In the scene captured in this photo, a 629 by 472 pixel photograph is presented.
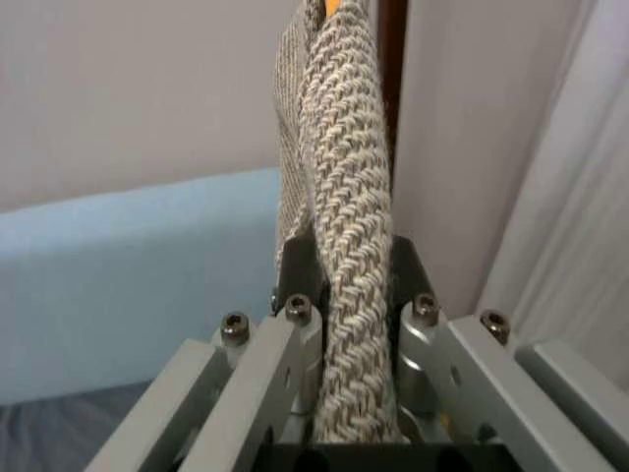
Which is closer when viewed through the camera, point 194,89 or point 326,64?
point 326,64

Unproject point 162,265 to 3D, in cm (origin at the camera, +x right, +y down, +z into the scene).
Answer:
(-32.3, 4.5, 69.3)

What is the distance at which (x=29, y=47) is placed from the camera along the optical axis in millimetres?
559

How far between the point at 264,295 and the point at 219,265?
11.3 cm

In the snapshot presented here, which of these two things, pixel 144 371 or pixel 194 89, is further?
pixel 144 371

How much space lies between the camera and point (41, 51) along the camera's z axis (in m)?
0.564

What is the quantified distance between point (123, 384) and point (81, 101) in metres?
0.602

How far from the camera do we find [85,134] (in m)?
0.656

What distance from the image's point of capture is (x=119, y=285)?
2.366ft

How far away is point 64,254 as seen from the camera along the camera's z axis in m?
0.674

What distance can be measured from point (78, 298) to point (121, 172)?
249 millimetres

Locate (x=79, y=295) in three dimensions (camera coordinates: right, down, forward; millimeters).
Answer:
(-540, 102, 735)

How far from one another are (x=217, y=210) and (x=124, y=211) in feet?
0.681

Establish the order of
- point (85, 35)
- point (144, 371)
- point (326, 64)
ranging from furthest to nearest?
point (144, 371)
point (85, 35)
point (326, 64)

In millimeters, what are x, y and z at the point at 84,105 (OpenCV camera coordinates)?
(-448, -194, 624)

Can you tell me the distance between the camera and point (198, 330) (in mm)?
788

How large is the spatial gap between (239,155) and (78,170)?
0.355 m

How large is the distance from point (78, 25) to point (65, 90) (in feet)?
0.363

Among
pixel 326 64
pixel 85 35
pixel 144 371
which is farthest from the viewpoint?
pixel 144 371

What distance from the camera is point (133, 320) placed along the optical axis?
0.778m

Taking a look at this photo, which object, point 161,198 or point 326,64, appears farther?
point 161,198

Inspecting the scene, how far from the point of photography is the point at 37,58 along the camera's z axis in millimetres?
570

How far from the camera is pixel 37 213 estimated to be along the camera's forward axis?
2.301 ft
